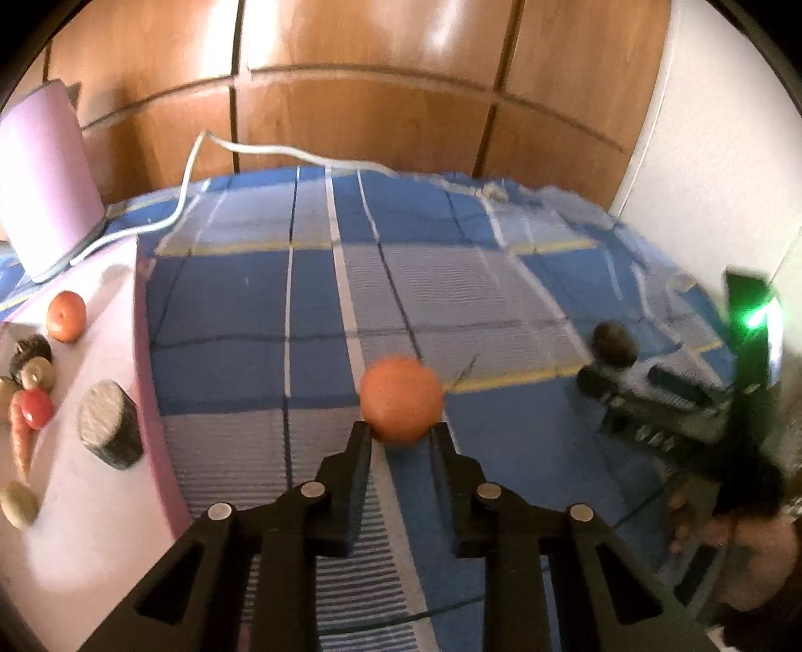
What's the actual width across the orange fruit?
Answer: 3.5 cm
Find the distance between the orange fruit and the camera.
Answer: 11.8 cm
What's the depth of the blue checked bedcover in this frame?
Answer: 18.4 cm
